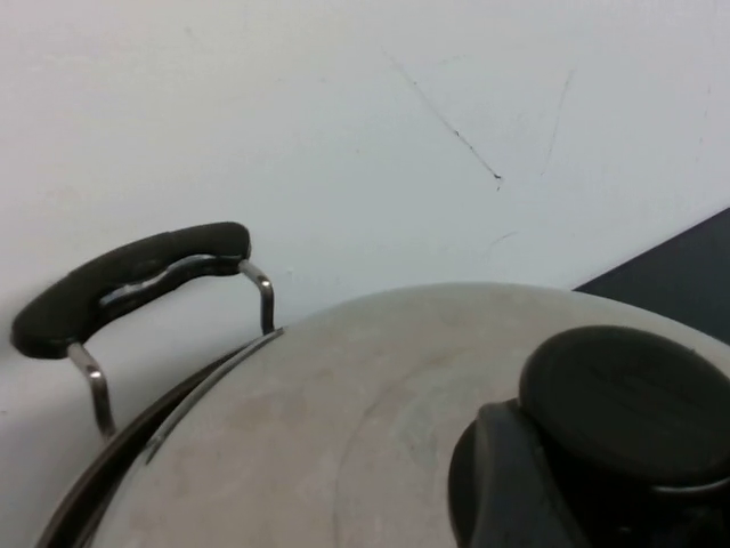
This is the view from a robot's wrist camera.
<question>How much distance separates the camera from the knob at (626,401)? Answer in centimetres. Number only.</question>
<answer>10.7</answer>
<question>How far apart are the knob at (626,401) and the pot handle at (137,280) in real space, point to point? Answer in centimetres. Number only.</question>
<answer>15.9</answer>
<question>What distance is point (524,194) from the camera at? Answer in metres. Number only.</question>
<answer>0.360</answer>
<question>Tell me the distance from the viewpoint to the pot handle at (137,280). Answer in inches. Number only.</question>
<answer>8.6</answer>
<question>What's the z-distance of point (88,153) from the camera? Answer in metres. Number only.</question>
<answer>0.225</answer>
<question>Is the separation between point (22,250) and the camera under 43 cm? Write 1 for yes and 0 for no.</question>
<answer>1</answer>
